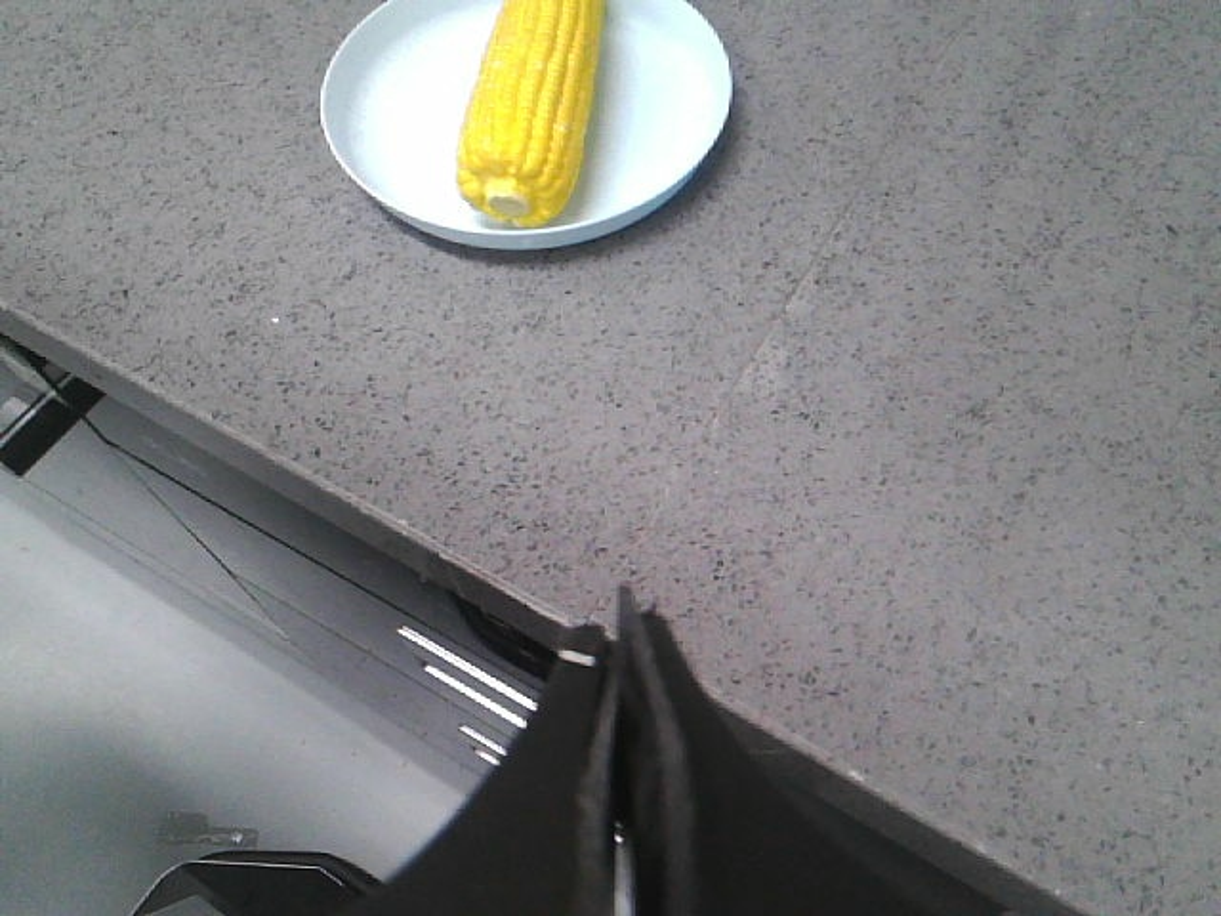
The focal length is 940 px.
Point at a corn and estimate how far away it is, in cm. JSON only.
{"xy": [531, 100], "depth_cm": 37.9}
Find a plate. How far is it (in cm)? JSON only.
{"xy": [401, 75], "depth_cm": 45.4}
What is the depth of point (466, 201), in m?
0.389
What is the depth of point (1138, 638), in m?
0.307
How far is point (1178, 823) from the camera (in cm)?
27.8
